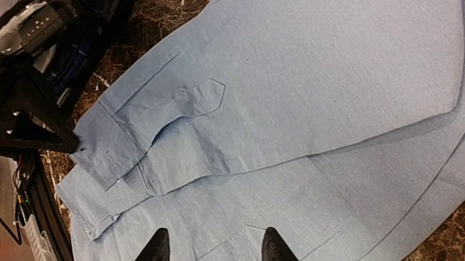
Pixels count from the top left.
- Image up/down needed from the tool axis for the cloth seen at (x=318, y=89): up
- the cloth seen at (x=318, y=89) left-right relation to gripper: right
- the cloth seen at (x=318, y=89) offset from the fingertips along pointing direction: 4.0 in
